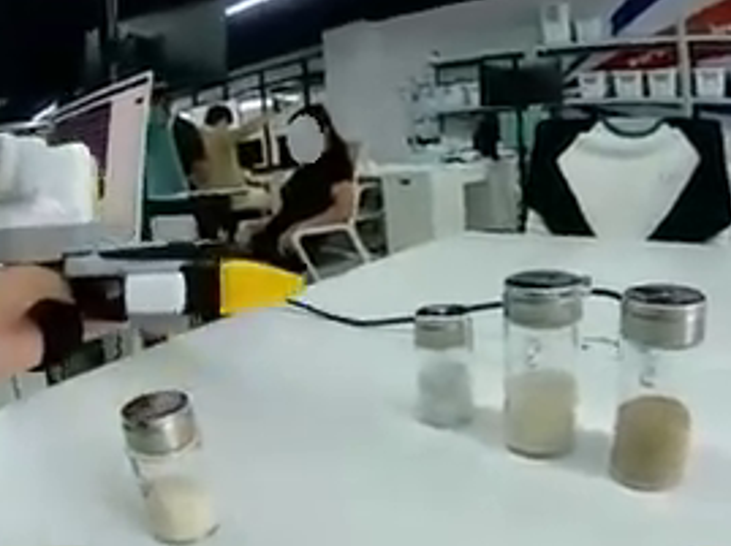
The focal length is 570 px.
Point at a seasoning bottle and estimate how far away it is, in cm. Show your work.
Location: (542, 300)
Edges: (506, 364), (577, 364)
Span in the image = 577 - 506 = 71 px
Physical span: about 4.8 cm
Depth = focal length * physical span / span in the image = 570 * 4.8 / 71 = 38.5 cm
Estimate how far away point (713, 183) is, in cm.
103.3
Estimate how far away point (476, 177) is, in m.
3.937
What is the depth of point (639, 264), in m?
0.891
